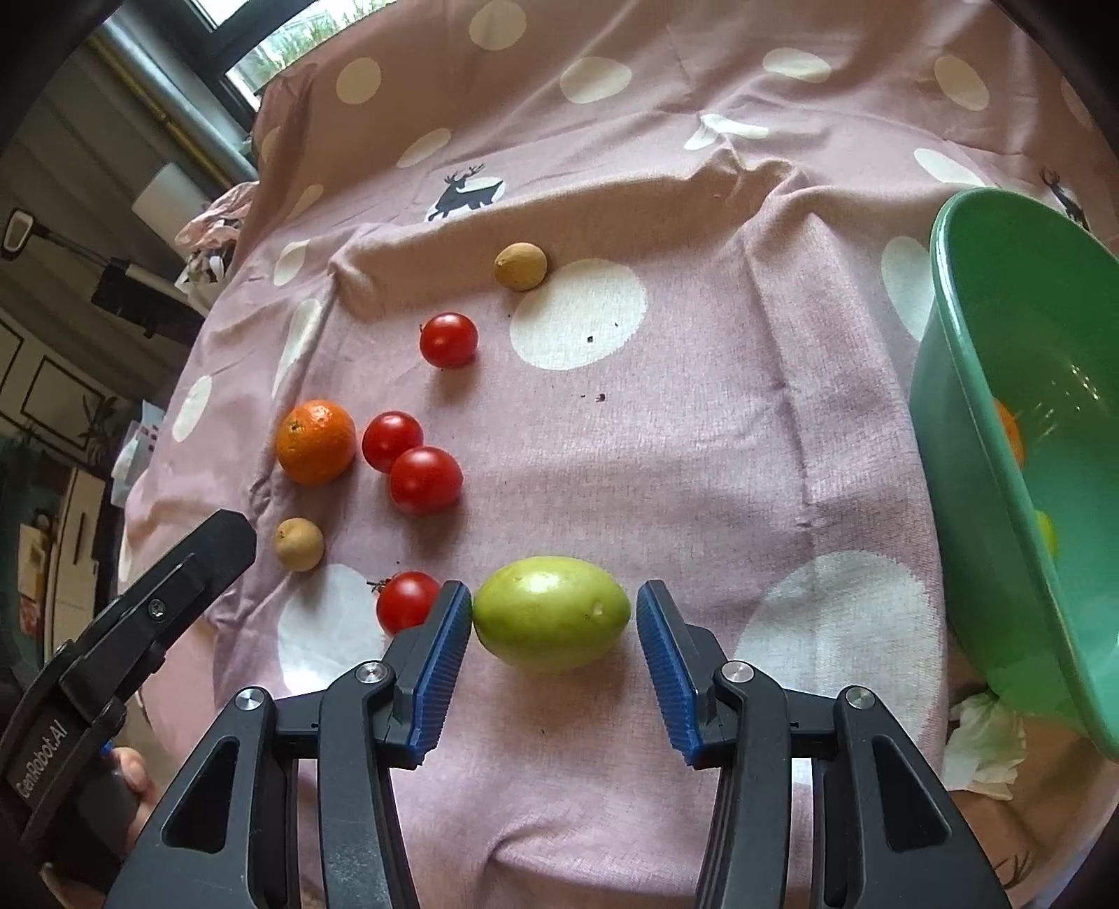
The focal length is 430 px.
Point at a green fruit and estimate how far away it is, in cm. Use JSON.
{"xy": [545, 613], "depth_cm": 10.6}
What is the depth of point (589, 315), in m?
0.19
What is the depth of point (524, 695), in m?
0.13
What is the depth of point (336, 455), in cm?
18.5
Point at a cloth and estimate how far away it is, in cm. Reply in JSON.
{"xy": [732, 181], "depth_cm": 16.2}
